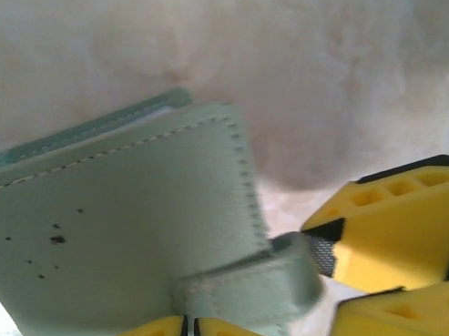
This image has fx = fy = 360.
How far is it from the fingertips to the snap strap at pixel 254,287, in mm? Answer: 20 mm.
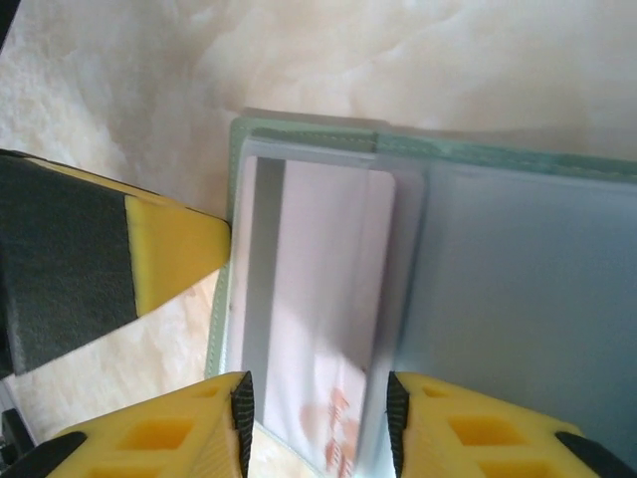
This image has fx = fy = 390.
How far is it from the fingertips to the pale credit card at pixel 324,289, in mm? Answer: 28 mm.
